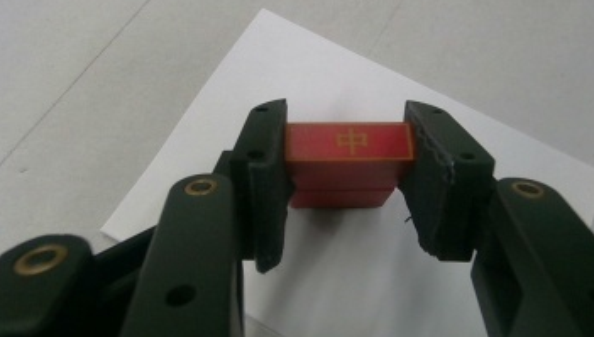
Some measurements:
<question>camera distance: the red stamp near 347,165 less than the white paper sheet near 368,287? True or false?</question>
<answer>true</answer>
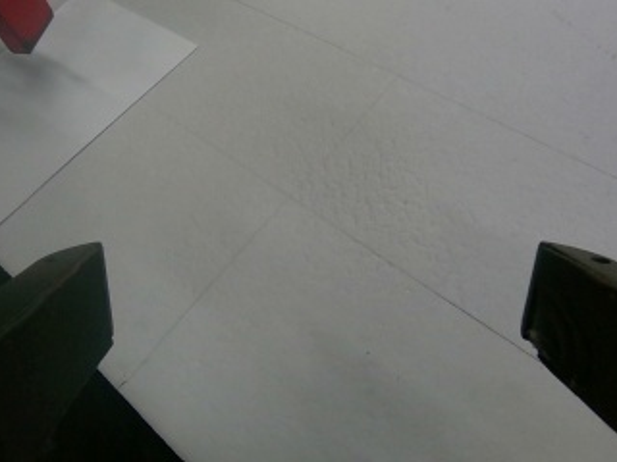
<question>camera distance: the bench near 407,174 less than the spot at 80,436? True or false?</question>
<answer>false</answer>
